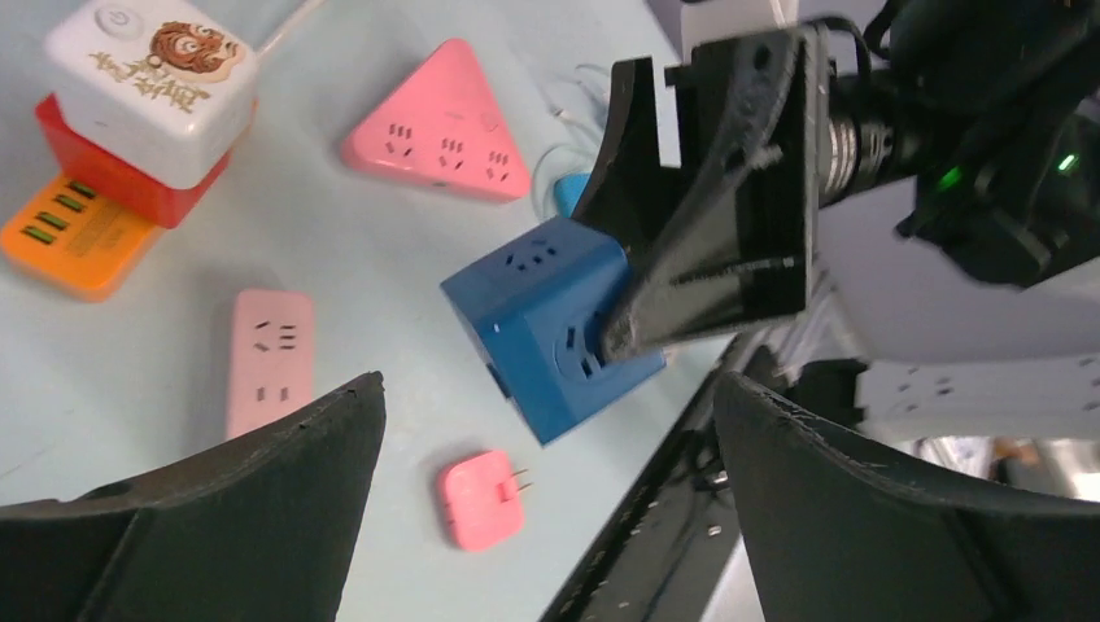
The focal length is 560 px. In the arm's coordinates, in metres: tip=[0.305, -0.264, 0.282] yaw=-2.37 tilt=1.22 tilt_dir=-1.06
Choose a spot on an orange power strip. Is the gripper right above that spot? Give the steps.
Orange power strip: pixel (78, 240)
Where the gripper would land: (310, 432)
Error right in the image ≈ -0.134 m
Error up in the image ≈ 0.092 m
Image right, in the arm's axes = (cos(yaw), sin(yaw)) = (cos(-2.37), sin(-2.37)) = (-0.717, -0.697)
Image up, in the arm's axes = (-sin(yaw), cos(yaw)) = (0.697, -0.717)
Move = error right * image right + error up * image up = -0.134 * (-0.717, -0.697) + 0.092 * (0.697, -0.717) = (0.160, 0.027) m
New position = tip + move = (0.305, -0.264) + (0.160, 0.027) = (0.465, -0.237) m
Distance to move = sqrt(0.160^2 + 0.027^2) = 0.162 m
Lined up (within 0.02 m)? 0.162 >= 0.02, so no
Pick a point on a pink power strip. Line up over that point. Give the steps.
Pink power strip: pixel (273, 314)
Where the gripper would land: (310, 432)
Error right in the image ≈ -0.036 m
Error up in the image ≈ 0.068 m
Image right, in the arm's axes = (cos(yaw), sin(yaw)) = (cos(-2.37), sin(-2.37)) = (-0.717, -0.697)
Image up, in the arm's axes = (-sin(yaw), cos(yaw)) = (0.697, -0.717)
Move = error right * image right + error up * image up = -0.036 * (-0.717, -0.697) + 0.068 * (0.697, -0.717) = (0.073, -0.024) m
New position = tip + move = (0.305, -0.264) + (0.073, -0.024) = (0.378, -0.288) m
Distance to move = sqrt(0.073^2 + (-0.024)^2) = 0.077 m
Lined up to begin with (within 0.02 m)? 0.077 >= 0.02, so no
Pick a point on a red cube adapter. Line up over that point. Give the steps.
Red cube adapter: pixel (479, 489)
Where the gripper would land: (310, 432)
Error right in the image ≈ 0.119 m
Error up in the image ≈ -0.038 m
Image right, in the arm's axes = (cos(yaw), sin(yaw)) = (cos(-2.37), sin(-2.37)) = (-0.717, -0.697)
Image up, in the arm's axes = (-sin(yaw), cos(yaw)) = (0.697, -0.717)
Move = error right * image right + error up * image up = 0.119 * (-0.717, -0.697) + (-0.038) * (0.697, -0.717) = (-0.112, -0.056) m
New position = tip + move = (0.305, -0.264) + (-0.112, -0.056) = (0.193, -0.320) m
Distance to move = sqrt((-0.112)^2 + (-0.056)^2) = 0.125 m
Lined up to begin with (within 0.02 m)? 0.125 >= 0.02, so no
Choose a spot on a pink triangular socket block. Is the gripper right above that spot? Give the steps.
Pink triangular socket block: pixel (433, 141)
Where the gripper would land: (310, 432)
Error right in the image ≈ 0.057 m
Error up in the image ≈ 0.218 m
Image right, in the arm's axes = (cos(yaw), sin(yaw)) = (cos(-2.37), sin(-2.37)) = (-0.717, -0.697)
Image up, in the arm's axes = (-sin(yaw), cos(yaw)) = (0.697, -0.717)
Move = error right * image right + error up * image up = 0.057 * (-0.717, -0.697) + 0.218 * (0.697, -0.717) = (0.111, -0.196) m
New position = tip + move = (0.305, -0.264) + (0.111, -0.196) = (0.416, -0.460) m
Distance to move = sqrt(0.111^2 + (-0.196)^2) = 0.225 m
Lined up (within 0.02 m)? 0.225 >= 0.02, so no
